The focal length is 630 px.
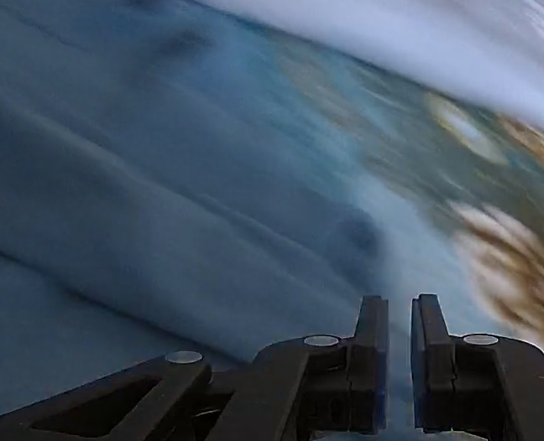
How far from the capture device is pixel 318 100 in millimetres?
452

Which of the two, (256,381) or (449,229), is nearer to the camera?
(256,381)

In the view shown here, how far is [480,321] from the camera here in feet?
1.191

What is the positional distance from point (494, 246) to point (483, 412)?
1.193 ft

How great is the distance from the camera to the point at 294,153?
38.9 centimetres

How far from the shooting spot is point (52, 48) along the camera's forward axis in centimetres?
32.9

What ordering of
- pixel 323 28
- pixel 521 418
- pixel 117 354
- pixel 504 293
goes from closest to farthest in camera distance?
pixel 521 418
pixel 117 354
pixel 504 293
pixel 323 28

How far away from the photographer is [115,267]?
256mm

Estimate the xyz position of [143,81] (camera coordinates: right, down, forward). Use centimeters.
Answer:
(-7.6, -7.9, 35.5)

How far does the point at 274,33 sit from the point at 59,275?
30.9 centimetres

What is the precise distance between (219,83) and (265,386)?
32.7 cm

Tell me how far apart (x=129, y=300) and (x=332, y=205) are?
6.21 inches

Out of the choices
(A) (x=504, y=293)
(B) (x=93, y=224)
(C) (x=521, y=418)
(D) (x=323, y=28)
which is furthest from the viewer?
(D) (x=323, y=28)

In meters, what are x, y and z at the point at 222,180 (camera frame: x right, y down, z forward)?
(-0.026, -0.021, 0.333)

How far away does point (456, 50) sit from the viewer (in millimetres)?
557

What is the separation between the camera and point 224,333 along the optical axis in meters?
0.260

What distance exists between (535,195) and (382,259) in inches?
10.95

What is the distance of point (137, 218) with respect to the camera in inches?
11.13

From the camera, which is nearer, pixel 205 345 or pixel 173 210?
pixel 205 345

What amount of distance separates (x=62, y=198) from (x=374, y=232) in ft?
0.579

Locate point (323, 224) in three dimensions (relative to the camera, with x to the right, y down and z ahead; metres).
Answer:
(0.029, 0.002, 0.351)

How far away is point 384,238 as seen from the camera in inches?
14.55
